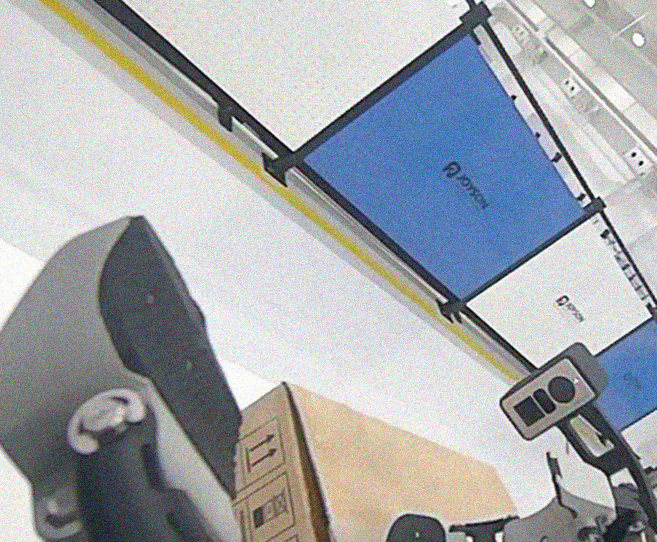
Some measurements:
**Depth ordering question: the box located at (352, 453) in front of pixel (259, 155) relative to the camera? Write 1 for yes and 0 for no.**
1

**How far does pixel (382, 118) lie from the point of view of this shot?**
267 cm

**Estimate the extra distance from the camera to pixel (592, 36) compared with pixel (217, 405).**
735 cm

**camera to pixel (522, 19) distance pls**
766 cm

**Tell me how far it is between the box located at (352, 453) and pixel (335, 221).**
259 cm

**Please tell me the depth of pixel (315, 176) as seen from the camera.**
285 cm

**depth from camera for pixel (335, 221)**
299 cm

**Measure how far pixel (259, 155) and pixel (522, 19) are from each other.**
639 cm

